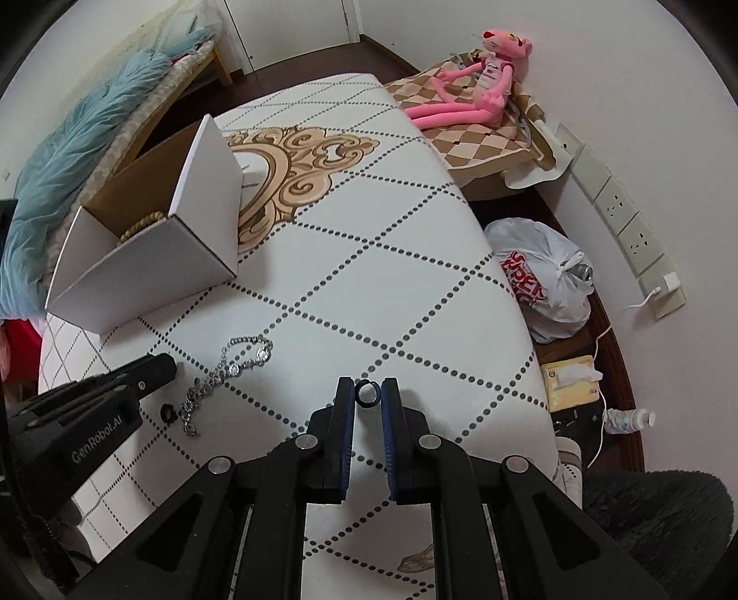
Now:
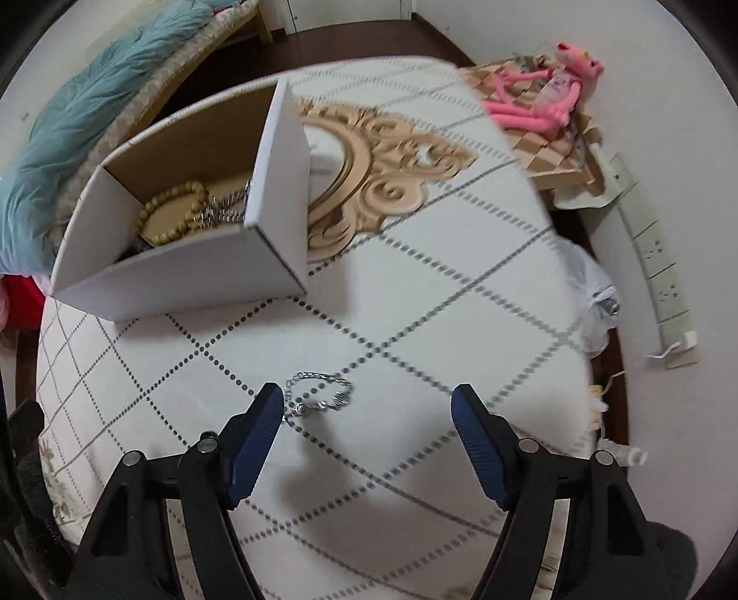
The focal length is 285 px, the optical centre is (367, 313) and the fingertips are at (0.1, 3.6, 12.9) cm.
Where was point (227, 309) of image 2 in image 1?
[180, 303]
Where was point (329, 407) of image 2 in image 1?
[254, 364]
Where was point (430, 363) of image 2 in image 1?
[336, 313]
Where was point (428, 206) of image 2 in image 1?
[333, 190]
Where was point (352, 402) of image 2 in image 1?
[272, 357]
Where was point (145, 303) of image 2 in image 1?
[119, 308]
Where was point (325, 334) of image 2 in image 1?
[250, 306]
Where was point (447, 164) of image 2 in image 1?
[352, 154]
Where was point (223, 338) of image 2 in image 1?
[177, 325]
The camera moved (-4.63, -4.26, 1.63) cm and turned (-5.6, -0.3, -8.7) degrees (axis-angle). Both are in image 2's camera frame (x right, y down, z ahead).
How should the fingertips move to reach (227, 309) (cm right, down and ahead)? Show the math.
Match in image 1: (180, 303)
Lens distortion: too large to triangulate
Estimated depth ≈ 15.7 cm
Right of the camera ≈ -8.4 cm
Down from the camera ≈ -0.3 cm
From the fingertips = (right, down, depth) - fingertips = (-8.4, -0.3, 15.7) - (0.1, 3.6, 12.9) = (-8.5, -3.9, 2.8) cm
Between the fingers? no
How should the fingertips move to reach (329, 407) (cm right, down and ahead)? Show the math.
Match in image 1: (254, 364)
Lens distortion: small
Corrected for the turn = (254, 364) rotated by (5.6, 0.3, 8.7) degrees = (253, 318)
Parallax in y = 318 - 407 = -89 px
Pixels from centre = 318 - 313 = 5 px
Depth = (focal length · move down - pixels from centre · move ahead) / parallax = (285 · (-4.26) - 5 · 1.63) / (-89) = (-1214.1 - 8.15) / (-89) = -1222.25 / (-89) = 13.7 cm
Right of the camera ≈ -1.9 cm
Down from the camera ≈ 4.7 cm
From the fingertips = (right, down, depth) - fingertips = (-1.9, 4.7, 13.7) - (0.1, 3.6, 12.9) = (-2.0, 1.1, 0.8) cm
Between the fingers? maybe
